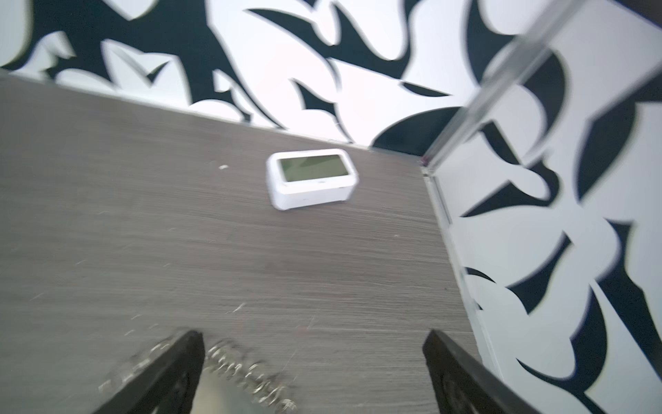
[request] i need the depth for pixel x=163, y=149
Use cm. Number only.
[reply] 36.7
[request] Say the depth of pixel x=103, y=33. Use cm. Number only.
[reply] 36.4
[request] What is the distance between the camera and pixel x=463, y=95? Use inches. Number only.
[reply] 17.4
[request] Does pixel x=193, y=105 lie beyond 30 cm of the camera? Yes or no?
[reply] yes
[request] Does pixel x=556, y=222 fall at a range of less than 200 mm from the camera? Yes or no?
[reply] no
